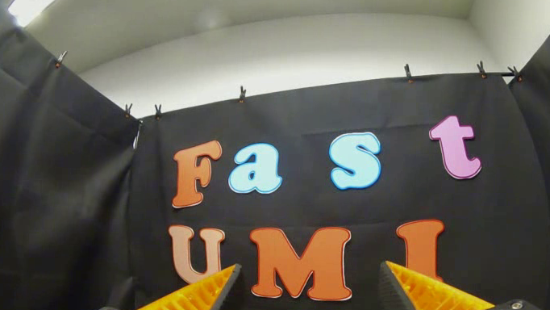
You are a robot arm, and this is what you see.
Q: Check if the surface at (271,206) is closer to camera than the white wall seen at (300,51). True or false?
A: True
